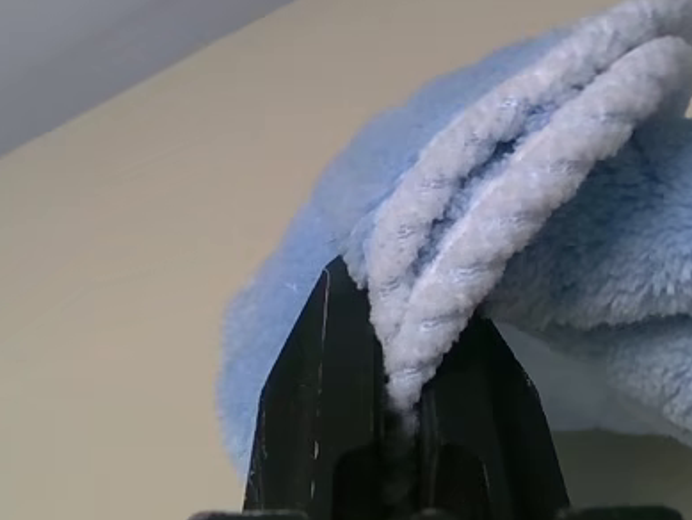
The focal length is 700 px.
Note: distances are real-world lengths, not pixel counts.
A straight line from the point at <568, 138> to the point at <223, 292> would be 0.343 metres long.
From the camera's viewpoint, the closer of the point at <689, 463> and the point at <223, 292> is the point at <689, 463>.
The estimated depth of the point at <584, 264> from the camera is 0.116 metres.
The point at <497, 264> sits 0.093 metres from the camera.
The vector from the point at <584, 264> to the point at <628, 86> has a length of 0.033 metres.
